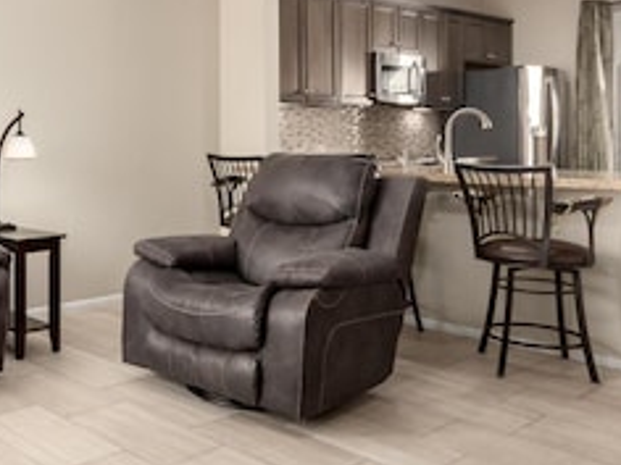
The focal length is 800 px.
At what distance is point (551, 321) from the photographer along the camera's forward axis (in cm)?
460

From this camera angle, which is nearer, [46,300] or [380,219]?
[380,219]

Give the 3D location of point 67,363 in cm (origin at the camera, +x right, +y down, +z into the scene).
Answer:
(-120, 64, 388)

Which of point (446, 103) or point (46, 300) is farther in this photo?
point (446, 103)

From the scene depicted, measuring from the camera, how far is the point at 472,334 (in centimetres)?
479

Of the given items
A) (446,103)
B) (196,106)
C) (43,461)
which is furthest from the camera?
(446,103)

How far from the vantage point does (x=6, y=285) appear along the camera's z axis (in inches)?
137

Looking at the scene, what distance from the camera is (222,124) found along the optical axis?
5.85 metres

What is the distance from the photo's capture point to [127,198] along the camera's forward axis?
206 inches

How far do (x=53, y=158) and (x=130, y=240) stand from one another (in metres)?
0.84

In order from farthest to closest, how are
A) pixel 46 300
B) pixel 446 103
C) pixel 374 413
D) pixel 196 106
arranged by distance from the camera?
1. pixel 446 103
2. pixel 196 106
3. pixel 46 300
4. pixel 374 413

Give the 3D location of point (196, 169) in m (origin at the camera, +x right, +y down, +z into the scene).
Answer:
(-0.84, -0.46, 5.73)

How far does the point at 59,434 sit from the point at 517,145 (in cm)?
569

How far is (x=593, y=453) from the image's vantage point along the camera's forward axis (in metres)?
3.22

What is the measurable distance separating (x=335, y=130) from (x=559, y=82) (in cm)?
256

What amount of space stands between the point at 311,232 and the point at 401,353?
0.99 meters

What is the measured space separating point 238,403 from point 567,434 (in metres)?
1.24

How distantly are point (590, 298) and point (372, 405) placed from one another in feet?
4.82

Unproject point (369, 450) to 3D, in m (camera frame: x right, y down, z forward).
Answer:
(0.18, 0.76, 3.08)

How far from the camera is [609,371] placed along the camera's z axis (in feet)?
14.1

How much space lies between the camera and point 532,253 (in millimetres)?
3924

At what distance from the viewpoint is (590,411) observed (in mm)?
3679
